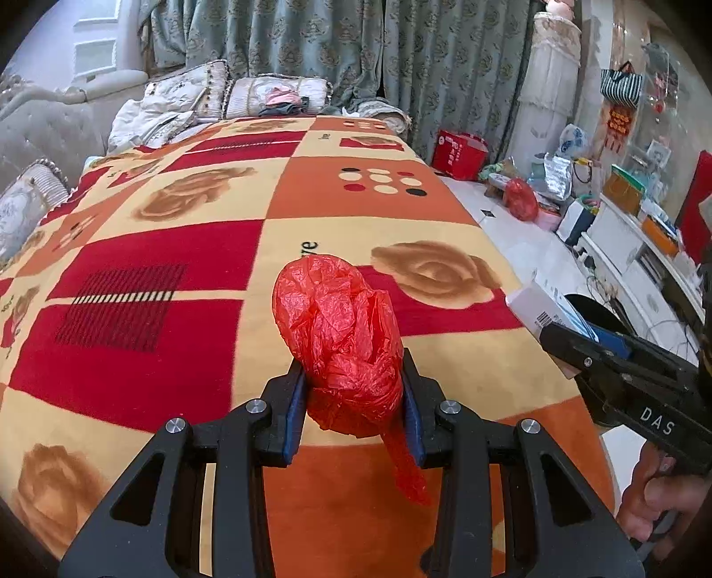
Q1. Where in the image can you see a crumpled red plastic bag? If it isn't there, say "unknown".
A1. x=343, y=343

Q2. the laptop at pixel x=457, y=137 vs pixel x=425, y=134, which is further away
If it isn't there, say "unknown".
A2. unknown

